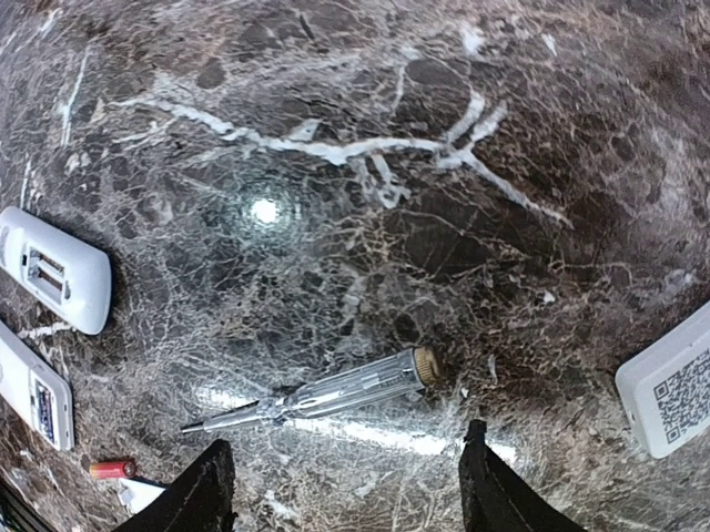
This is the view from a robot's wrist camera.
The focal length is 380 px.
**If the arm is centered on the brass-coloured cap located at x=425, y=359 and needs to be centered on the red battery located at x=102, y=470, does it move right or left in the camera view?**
Left.

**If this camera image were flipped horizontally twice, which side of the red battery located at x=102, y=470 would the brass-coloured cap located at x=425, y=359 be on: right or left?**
Right.

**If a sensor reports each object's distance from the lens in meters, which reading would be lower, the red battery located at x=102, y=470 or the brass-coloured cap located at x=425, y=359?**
The brass-coloured cap.

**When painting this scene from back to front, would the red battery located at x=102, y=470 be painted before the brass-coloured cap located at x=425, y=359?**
Yes.

